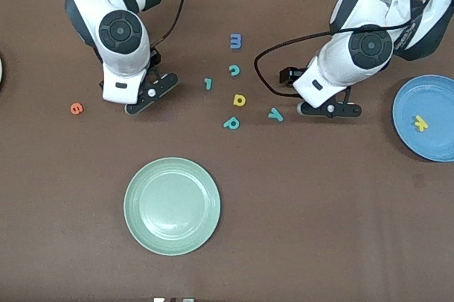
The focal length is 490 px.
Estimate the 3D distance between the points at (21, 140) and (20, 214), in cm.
16.0
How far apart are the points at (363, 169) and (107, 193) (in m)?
0.554
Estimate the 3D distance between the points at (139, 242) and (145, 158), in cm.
17.7
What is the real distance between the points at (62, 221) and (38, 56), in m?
0.383
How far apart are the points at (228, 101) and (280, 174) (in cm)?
19.8
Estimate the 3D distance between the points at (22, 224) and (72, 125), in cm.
23.2
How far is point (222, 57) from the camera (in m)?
1.147
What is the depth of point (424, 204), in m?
1.029
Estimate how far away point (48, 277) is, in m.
0.987
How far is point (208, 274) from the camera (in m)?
0.989
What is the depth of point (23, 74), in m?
1.133
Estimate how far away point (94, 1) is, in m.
0.795
